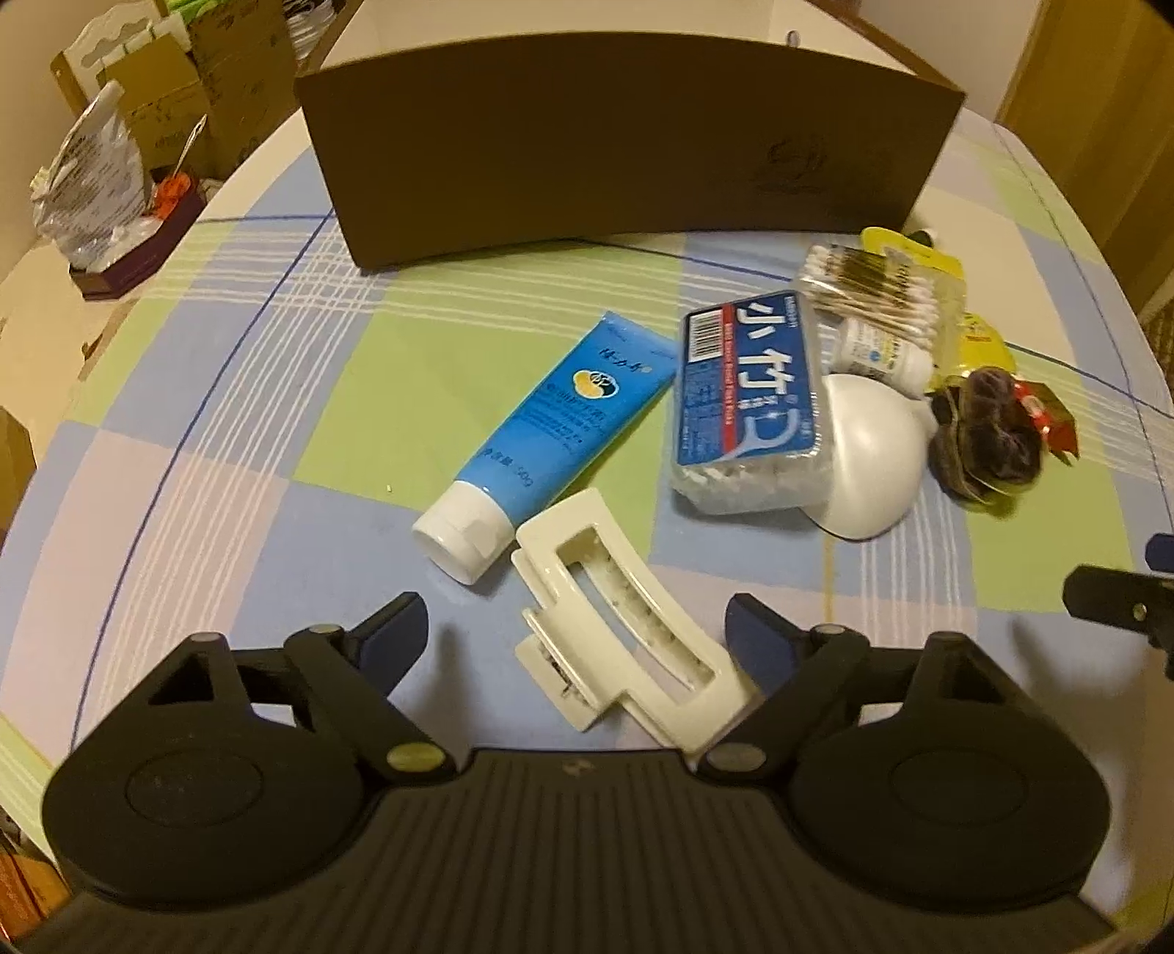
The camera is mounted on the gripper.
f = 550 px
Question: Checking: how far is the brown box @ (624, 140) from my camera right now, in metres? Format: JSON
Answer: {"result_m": 0.220}

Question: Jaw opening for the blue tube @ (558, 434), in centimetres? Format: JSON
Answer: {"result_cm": 3.4}

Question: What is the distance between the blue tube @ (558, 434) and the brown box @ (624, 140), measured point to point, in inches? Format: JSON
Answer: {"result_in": 5.7}

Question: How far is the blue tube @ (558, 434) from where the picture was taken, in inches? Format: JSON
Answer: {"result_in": 7.6}

